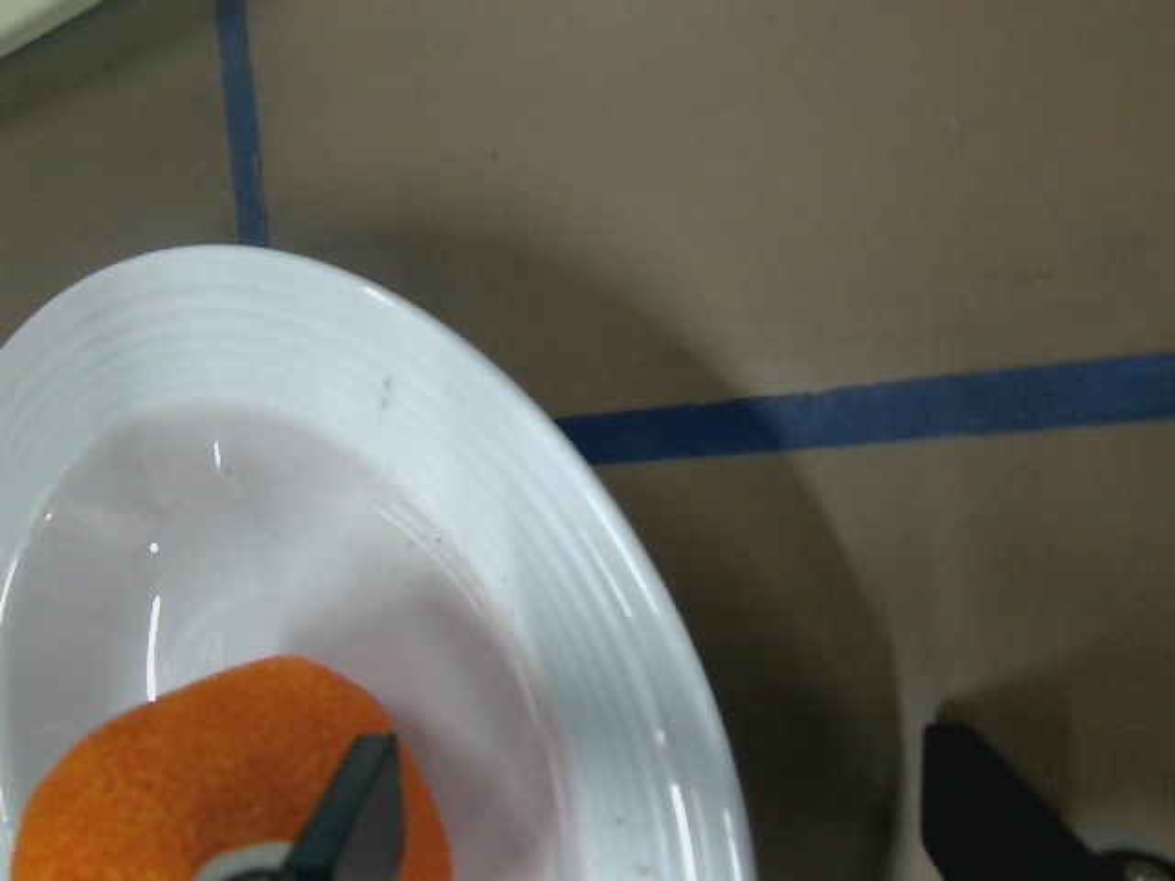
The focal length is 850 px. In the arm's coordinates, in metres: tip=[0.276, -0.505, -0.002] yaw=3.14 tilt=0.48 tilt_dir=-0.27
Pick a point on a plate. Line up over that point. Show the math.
Plate: at (259, 459)
Spot straight below the gripper: (654, 747)
Error right in the picture ~ -0.078 m
Error up in the picture ~ 0.056 m
Picture right, in the arm's axes = (cos(yaw), sin(yaw)) = (cos(3.14), sin(3.14)) = (-1.000, 0.002)
Picture up, in the arm's axes = (-sin(yaw), cos(yaw)) = (-0.002, -1.000)
Move = error right * picture right + error up * picture up = -0.078 * (-1.000, 0.002) + 0.056 * (-0.002, -1.000) = (0.078, -0.056) m
Goal = tip + move = (0.276, -0.505) + (0.078, -0.056) = (0.354, -0.561) m
Length of the move = sqrt(0.078**2 + (-0.056)**2) = 0.096 m
Lined up to begin with (within 0.02 m)? 0.096 >= 0.02, so no
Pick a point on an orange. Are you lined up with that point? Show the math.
Orange: at (223, 766)
Spot straight below the gripper: (654, 747)
Error right in the picture ~ -0.052 m
Error up in the picture ~ 0.007 m (measured in the arm's xy plane; from this camera angle, the point appears below the landing spot)
Picture right, in the arm's axes = (cos(yaw), sin(yaw)) = (cos(3.14), sin(3.14)) = (-1.000, 0.002)
Picture up, in the arm's axes = (-sin(yaw), cos(yaw)) = (-0.002, -1.000)
Move = error right * picture right + error up * picture up = -0.052 * (-1.000, 0.002) + 0.007 * (-0.002, -1.000) = (0.052, -0.007) m
Goal = tip + move = (0.276, -0.505) + (0.052, -0.007) = (0.328, -0.512) m
Length of the move = sqrt(0.052**2 + (-0.007)**2) = 0.052 m
Lined up (within 0.02 m)? 0.052 >= 0.02, so no
